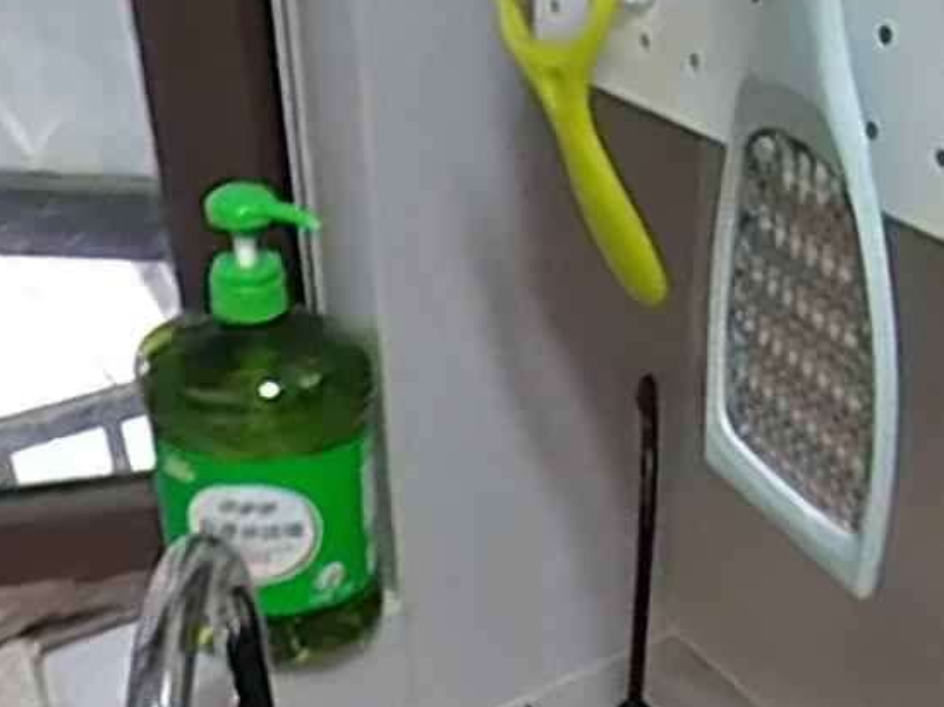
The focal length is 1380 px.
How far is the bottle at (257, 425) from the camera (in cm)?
73.6
